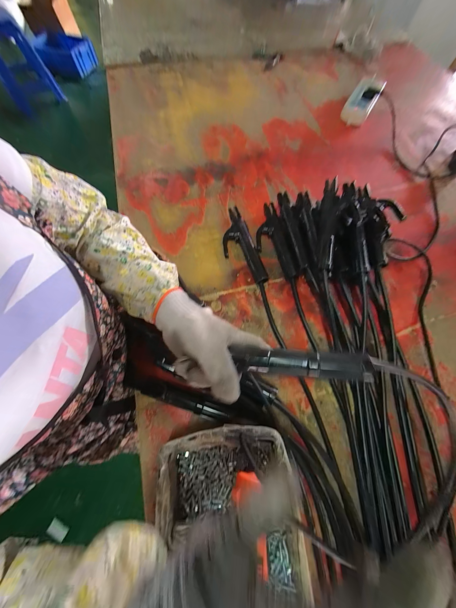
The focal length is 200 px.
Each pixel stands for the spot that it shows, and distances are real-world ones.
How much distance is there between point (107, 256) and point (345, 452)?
47.2 cm

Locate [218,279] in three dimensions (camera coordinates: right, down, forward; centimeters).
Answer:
(-2.0, -5.2, 43.1)

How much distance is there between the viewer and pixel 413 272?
1.461ft

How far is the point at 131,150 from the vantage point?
1.872 ft

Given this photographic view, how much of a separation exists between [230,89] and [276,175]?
471 mm

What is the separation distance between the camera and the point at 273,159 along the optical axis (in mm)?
563

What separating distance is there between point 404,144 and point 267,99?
49.2 cm

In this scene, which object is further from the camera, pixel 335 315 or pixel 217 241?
pixel 217 241

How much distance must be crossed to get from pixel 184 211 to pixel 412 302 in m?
0.541

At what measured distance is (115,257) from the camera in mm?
275

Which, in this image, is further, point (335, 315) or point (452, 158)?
point (452, 158)

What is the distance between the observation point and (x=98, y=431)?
35.3 cm

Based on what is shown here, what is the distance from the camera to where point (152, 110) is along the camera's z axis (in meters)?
0.621

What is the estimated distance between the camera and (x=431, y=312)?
419mm

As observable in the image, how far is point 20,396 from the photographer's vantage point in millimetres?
155

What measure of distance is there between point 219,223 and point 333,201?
0.781 ft

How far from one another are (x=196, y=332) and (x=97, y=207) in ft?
0.730

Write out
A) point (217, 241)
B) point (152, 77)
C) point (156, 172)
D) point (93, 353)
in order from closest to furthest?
point (93, 353) → point (217, 241) → point (156, 172) → point (152, 77)

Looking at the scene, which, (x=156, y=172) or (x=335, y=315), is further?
(x=156, y=172)

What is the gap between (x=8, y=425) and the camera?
5.86 inches

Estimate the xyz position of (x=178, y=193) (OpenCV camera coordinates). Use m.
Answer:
(-0.125, -0.279, 0.510)

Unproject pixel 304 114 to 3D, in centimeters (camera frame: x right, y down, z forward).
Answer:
(26.1, -64.7, 69.2)

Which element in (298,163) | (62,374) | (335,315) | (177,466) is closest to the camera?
(62,374)
